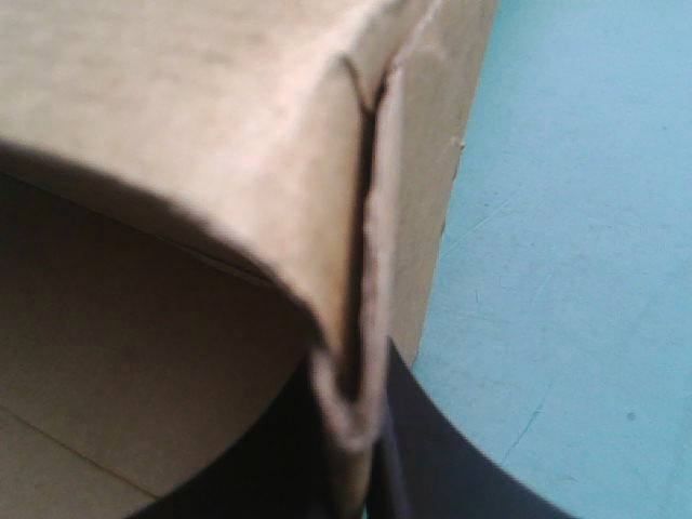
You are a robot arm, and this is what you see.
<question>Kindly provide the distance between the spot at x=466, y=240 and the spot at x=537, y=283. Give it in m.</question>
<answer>0.040</answer>
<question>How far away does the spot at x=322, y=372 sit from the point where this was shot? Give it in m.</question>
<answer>0.098</answer>
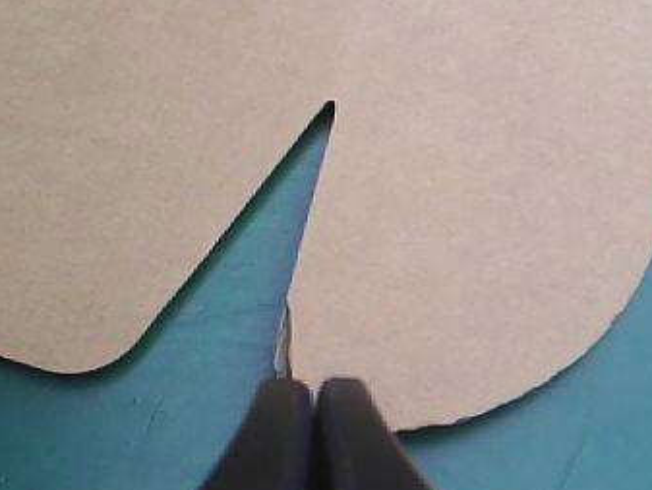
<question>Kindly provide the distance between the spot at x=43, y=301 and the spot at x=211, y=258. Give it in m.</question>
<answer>0.044</answer>
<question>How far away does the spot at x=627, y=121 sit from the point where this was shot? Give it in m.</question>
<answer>0.281</answer>
